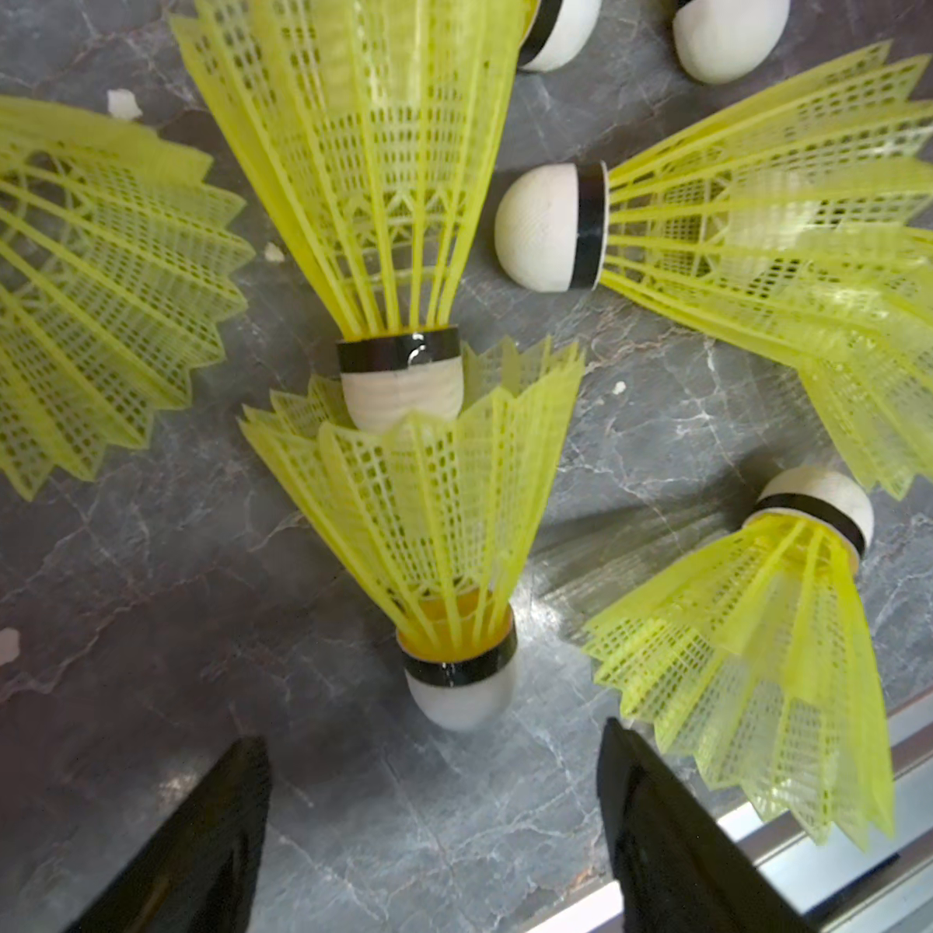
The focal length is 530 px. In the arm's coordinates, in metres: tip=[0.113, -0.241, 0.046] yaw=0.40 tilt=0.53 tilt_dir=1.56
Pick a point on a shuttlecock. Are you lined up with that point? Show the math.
Shuttlecock: at (735, 649)
Going straight down, the gripper lands at: (415, 711)
Error right in the image ≈ 0.054 m
Error up in the image ≈ 0.018 m
Image right, in the arm's axes = (cos(yaw), sin(yaw)) = (cos(0.40), sin(0.40)) = (0.921, 0.389)
Image up, in the arm's axes = (-sin(yaw), cos(yaw)) = (-0.389, 0.921)
Move = error right × image right + error up × image up = 0.054 × (0.921, 0.389) + 0.018 × (-0.389, 0.921) = (0.043, 0.038) m
Target = tip + move = (0.113, -0.241) + (0.043, 0.038) = (0.156, -0.203) m
Distance to move = √(0.043² + 0.038²) = 0.057 m
Lined up (within 0.02 m)? 0.057 ≥ 0.02, so no
